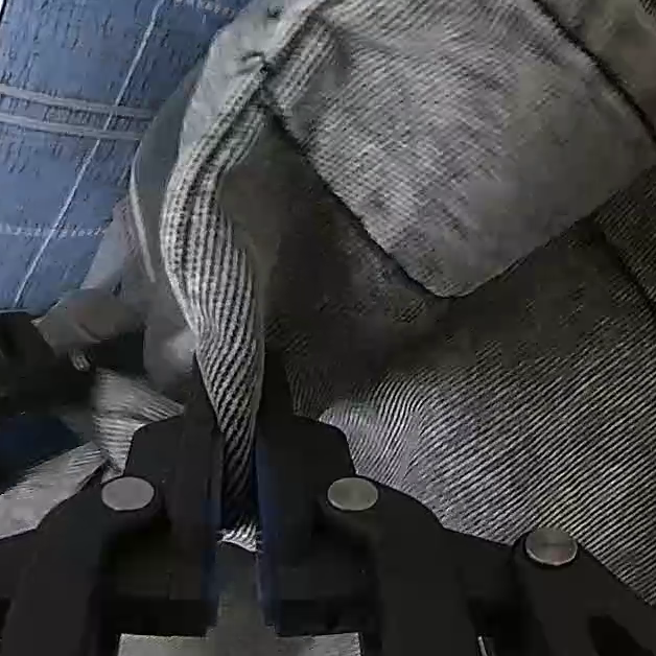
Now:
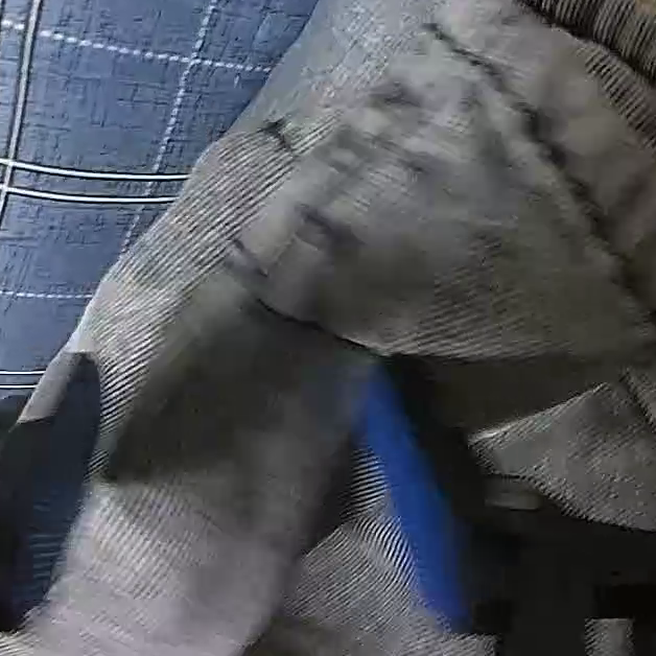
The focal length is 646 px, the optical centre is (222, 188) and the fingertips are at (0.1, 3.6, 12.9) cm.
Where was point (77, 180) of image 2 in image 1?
[40, 106]
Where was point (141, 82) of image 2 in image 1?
[115, 10]
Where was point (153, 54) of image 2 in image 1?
out of view
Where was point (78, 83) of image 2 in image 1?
[55, 5]
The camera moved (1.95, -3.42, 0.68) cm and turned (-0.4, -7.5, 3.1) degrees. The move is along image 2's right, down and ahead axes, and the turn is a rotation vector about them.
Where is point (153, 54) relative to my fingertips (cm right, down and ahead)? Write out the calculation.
Same point in image 1: out of view, so can't triangulate
Depth by eye: about 27.0 cm
Right of the camera = (x - centre x) * depth / focal length = (153 - 222) * 27.0 / 646 = -2.9 cm
Down from the camera = (y - centre y) * depth / focal length = (54 - 188) * 27.0 / 646 = -5.6 cm
From the fingertips = (right, down, depth) - fingertips = (-2.9, -5.6, 27.0) - (0.1, 3.6, 12.9) = (-3.0, -9.2, 14.1) cm
Between the fingers? no
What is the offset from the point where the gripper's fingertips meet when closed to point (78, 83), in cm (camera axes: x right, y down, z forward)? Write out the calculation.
Same point in image 1: (55, 5)
Lens distortion: too large to triangulate
Depth by eye: about 27.2 cm
Right of the camera: about -6.2 cm
Down from the camera: about -4.6 cm
From the fingertips = (right, down, depth) - fingertips = (-6.2, -4.6, 27.2) - (0.1, 3.6, 12.9) = (-6.3, -8.2, 14.3) cm
Between the fingers? no
